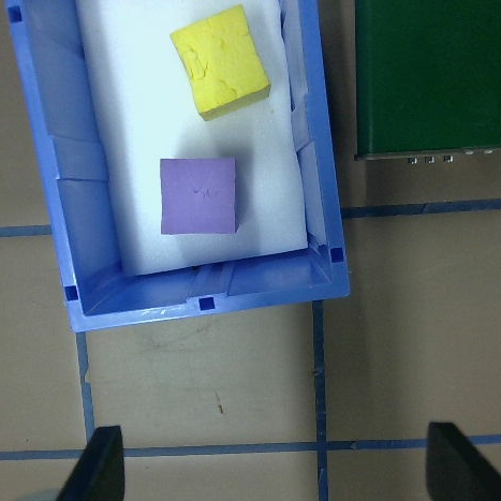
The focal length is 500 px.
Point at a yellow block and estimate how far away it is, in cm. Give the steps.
Position in the image: (219, 61)
Endpoints: (187, 75), (256, 50)
Size in the image = sqrt((256 - 187)^2 + (75 - 50)^2) = 73 px
Physical size ≈ 5.5 cm
Distance = focal length * physical size / size in the image = 500 * 5.5 / 73 = 37.7 cm
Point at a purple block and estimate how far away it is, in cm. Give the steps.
Position in the image: (199, 194)
Endpoints: (161, 197), (235, 195)
Size in the image = sqrt((235 - 161)^2 + (197 - 195)^2) = 74 px
Physical size ≈ 5.8 cm
Distance = focal length * physical size / size in the image = 500 * 5.8 / 74 = 39.2 cm
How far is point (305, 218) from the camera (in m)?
0.444
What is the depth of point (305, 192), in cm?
42.9
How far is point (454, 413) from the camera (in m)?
0.505
